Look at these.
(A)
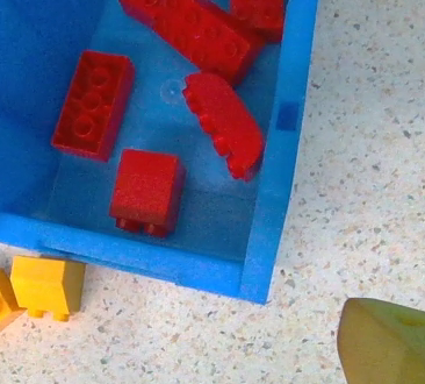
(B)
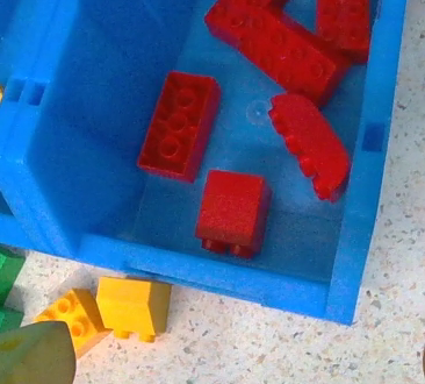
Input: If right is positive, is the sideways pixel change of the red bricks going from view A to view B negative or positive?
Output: positive
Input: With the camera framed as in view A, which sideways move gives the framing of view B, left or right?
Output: left
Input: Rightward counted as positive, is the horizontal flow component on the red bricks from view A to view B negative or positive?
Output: positive
